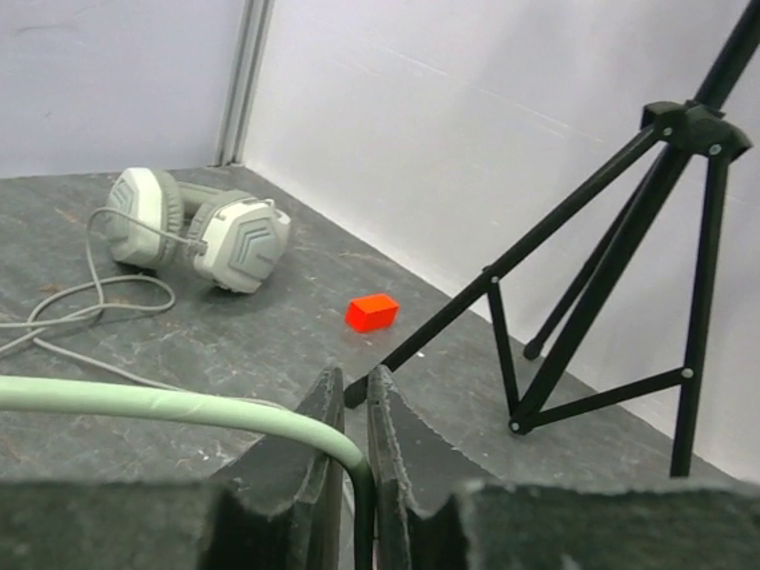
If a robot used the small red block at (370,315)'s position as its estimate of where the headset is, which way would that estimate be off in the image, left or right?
Right
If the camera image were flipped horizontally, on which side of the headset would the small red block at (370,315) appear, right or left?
Left
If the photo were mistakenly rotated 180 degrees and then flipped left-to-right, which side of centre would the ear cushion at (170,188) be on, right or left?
Left
